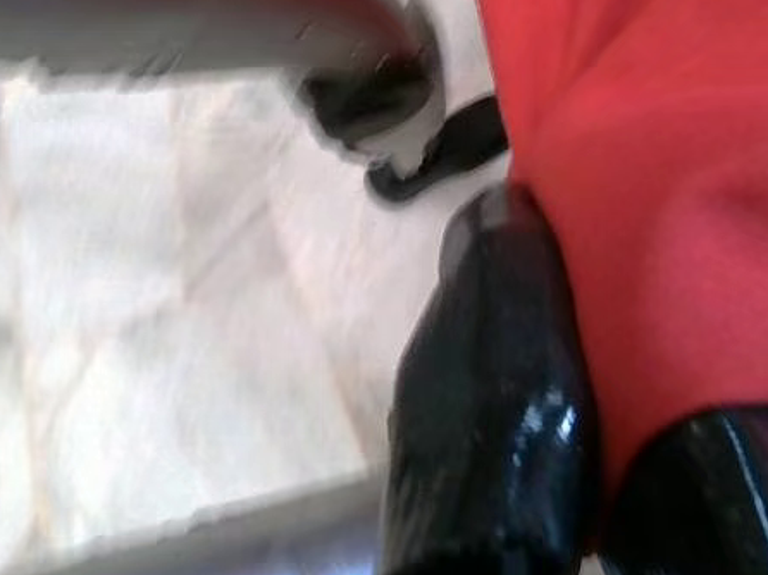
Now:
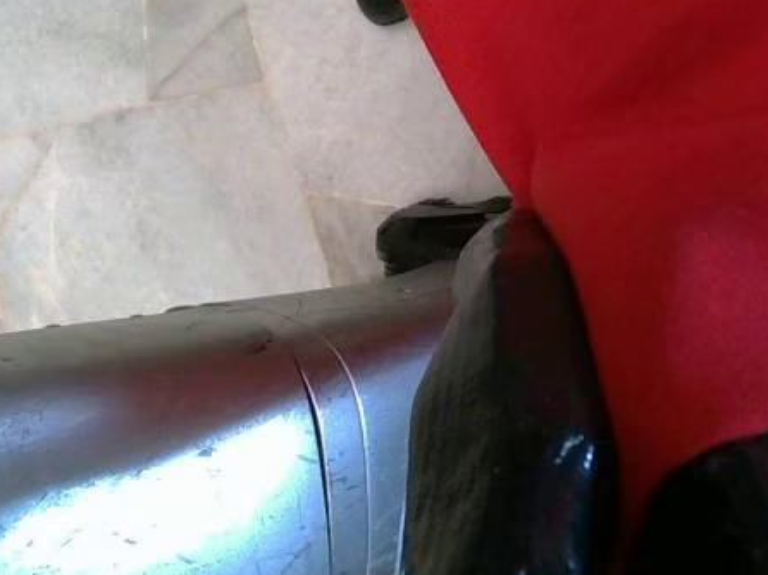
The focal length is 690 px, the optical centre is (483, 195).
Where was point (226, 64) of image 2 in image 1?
[253, 257]
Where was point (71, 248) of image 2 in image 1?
[113, 449]
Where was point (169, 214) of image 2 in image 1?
[205, 405]
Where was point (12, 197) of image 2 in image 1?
[59, 403]
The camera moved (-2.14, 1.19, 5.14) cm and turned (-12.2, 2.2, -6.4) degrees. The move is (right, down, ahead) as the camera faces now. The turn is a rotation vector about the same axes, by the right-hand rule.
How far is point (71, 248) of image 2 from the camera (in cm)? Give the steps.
In image 1: (113, 449)
Lens distortion: small
Without the rotation = (113, 449) rotated by (12.2, -2.2, 6.4) degrees = (79, 254)
Parallax in x = 79 - 71 = 8 px, too small to triangulate
Depth: about 79.9 cm
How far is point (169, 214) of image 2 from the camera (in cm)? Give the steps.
In image 1: (205, 405)
Lens distortion: small
Without the rotation = (205, 405) rotated by (12.2, -2.2, 6.4) degrees = (171, 222)
Parallax in y = 222 - 214 = 8 px, too small to triangulate
Depth: about 77.7 cm
